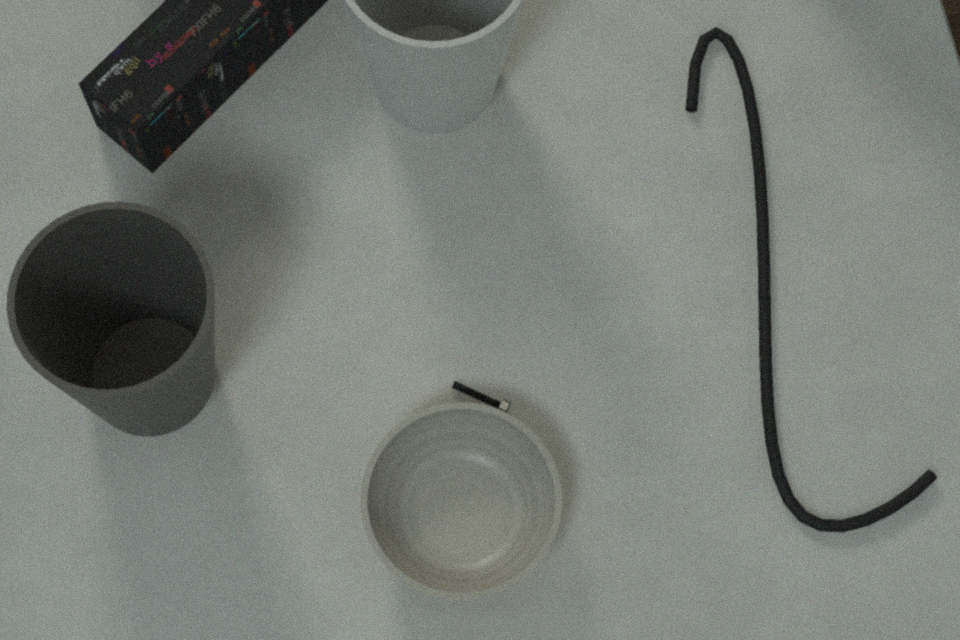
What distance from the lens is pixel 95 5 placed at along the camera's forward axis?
87.4cm

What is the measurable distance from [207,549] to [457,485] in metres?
0.111

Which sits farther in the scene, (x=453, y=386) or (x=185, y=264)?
(x=453, y=386)

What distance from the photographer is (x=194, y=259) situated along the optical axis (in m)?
0.733

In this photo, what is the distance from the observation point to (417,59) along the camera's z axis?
76.1cm

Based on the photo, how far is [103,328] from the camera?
80.9cm

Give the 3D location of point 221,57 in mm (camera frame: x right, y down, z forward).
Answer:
(-115, -117, 822)

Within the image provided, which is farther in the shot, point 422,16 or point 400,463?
point 422,16

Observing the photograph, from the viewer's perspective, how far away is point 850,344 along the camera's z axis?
0.828 m

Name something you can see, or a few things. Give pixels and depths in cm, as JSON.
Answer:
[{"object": "bolt", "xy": [482, 397], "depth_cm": 81.2}, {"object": "bowl", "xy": [461, 501], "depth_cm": 79.7}]

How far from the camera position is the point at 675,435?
2.666ft

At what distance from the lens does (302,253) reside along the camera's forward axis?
836 millimetres

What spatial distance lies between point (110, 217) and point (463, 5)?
0.209 meters

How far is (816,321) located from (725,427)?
66mm

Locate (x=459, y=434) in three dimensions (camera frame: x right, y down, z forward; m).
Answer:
(-0.009, 0.050, 0.798)

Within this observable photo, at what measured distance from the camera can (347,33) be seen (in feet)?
2.861

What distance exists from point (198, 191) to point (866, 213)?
308 mm

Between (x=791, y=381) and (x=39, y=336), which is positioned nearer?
(x=39, y=336)
